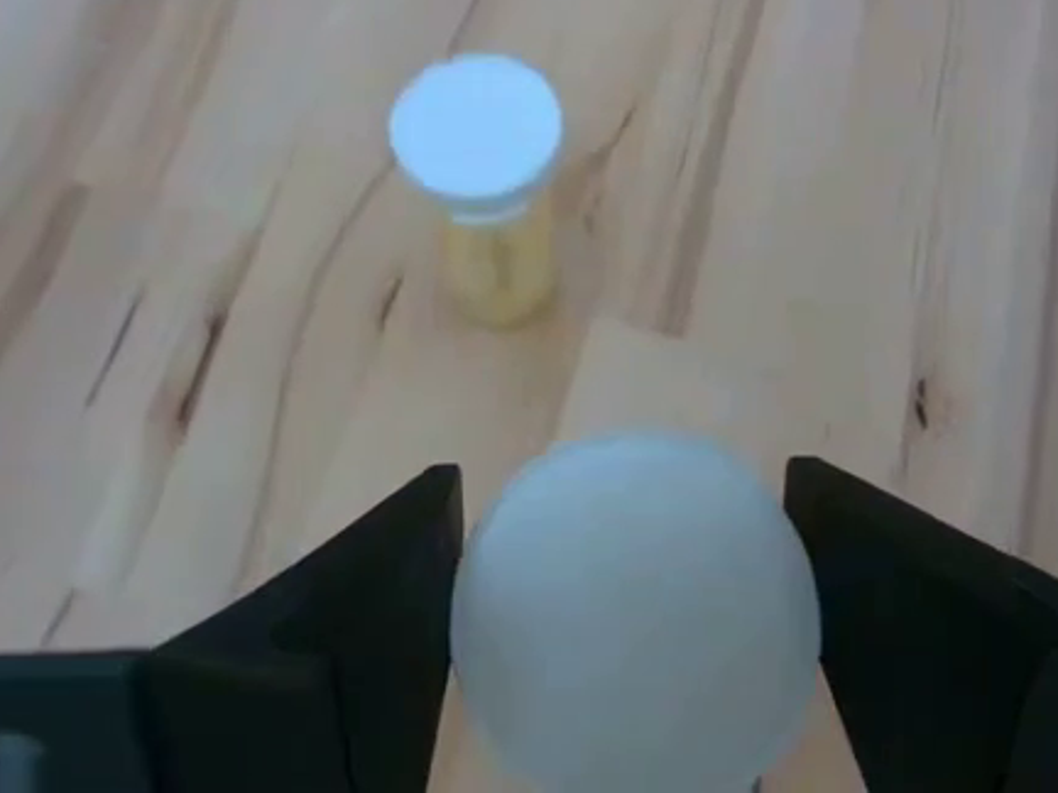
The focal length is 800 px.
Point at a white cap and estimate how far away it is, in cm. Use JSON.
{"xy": [478, 111], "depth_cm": 12.2}
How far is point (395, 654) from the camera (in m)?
0.08
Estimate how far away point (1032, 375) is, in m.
0.17
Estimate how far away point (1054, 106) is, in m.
0.19
